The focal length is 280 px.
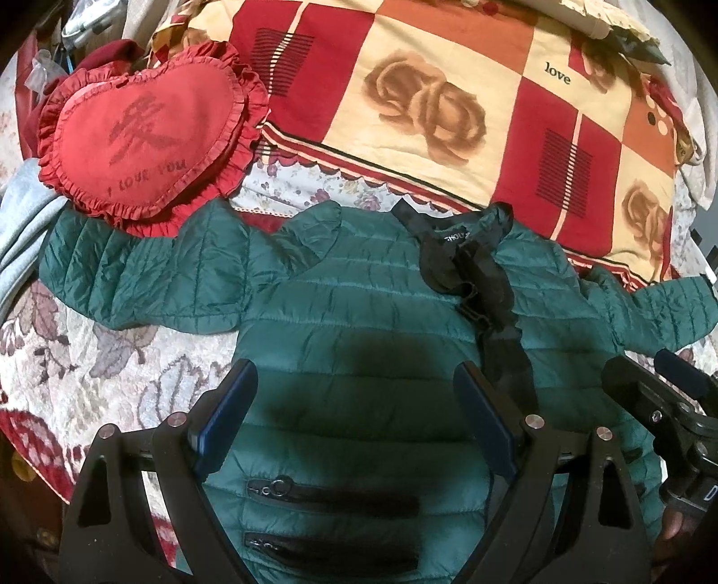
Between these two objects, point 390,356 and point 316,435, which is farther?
point 390,356

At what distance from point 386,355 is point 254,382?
127 mm

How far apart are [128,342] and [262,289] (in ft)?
0.630

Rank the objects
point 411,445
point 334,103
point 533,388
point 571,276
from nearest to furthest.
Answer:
point 411,445 < point 533,388 < point 571,276 < point 334,103

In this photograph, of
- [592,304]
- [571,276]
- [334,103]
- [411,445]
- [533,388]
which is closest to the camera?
[411,445]

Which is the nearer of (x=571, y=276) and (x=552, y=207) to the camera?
(x=571, y=276)

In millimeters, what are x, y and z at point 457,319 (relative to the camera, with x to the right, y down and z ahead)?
(96, 23, 247)

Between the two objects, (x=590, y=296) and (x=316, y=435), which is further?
(x=590, y=296)

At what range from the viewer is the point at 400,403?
184 mm

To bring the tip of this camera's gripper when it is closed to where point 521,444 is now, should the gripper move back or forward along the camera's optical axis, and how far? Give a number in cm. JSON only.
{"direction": "back", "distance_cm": 7.0}

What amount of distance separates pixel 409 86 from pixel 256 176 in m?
0.284

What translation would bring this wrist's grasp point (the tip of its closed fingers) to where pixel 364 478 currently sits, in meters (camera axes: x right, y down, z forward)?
(0.006, 0.082, 0.018)

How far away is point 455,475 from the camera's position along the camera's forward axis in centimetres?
14.4

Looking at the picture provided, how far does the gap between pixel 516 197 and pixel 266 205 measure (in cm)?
40.3

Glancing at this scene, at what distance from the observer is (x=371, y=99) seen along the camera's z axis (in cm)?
34.8

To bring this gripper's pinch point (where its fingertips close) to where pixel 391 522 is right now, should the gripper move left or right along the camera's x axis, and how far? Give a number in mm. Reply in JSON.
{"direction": "right", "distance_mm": 23}

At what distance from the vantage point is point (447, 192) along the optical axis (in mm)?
377

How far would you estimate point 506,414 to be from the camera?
2.85 inches

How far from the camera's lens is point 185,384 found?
0.212 metres

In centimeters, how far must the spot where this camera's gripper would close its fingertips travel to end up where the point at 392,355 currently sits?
8.9

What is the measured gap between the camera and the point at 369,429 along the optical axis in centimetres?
17.2

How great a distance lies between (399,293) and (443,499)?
0.192 meters

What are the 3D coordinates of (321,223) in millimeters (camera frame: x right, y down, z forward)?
(-43, -91, 345)

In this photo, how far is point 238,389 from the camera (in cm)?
9.1

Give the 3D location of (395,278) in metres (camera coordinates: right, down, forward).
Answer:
(0.042, -0.017, 0.288)

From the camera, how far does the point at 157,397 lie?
200 millimetres

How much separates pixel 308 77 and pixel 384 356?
1.375ft
